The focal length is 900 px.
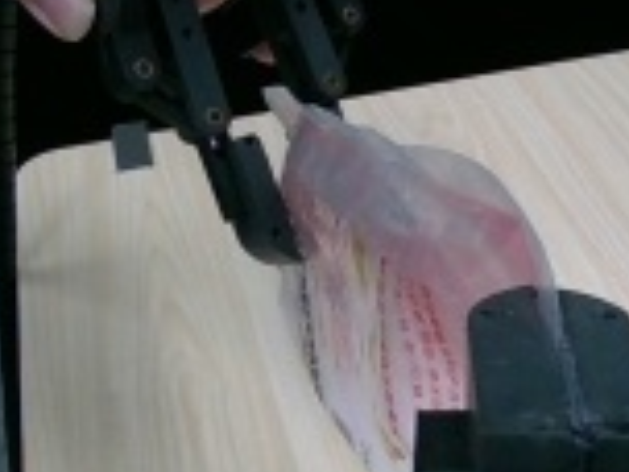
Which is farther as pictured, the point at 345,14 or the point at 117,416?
the point at 117,416

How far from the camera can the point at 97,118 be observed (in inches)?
53.15

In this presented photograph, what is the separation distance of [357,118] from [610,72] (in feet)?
0.579

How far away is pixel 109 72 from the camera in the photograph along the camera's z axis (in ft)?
0.862

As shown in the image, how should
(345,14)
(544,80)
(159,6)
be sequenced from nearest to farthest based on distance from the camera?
(159,6) → (345,14) → (544,80)

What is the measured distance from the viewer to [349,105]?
58.5 centimetres

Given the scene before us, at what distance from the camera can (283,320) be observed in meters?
0.440

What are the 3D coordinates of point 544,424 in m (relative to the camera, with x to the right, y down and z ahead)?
(0.021, 0.017, 0.080)

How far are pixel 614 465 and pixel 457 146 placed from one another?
0.476 metres

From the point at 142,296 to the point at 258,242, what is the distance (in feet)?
0.691

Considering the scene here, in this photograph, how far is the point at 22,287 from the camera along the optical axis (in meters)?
0.478

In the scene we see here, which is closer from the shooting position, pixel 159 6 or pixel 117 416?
pixel 159 6

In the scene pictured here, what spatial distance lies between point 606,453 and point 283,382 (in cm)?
34.0

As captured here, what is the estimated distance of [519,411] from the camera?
82 mm

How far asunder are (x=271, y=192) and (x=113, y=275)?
236 millimetres

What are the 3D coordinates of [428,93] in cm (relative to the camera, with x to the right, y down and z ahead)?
(7.6, -9.3, 59.3)

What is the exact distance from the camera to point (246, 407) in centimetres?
40.1

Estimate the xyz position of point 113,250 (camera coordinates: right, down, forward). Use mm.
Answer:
(-102, 9, 494)

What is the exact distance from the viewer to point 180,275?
1.555ft

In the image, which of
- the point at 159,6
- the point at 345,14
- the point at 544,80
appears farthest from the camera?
the point at 544,80

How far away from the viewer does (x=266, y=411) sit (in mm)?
399

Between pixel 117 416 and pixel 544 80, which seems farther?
pixel 544 80
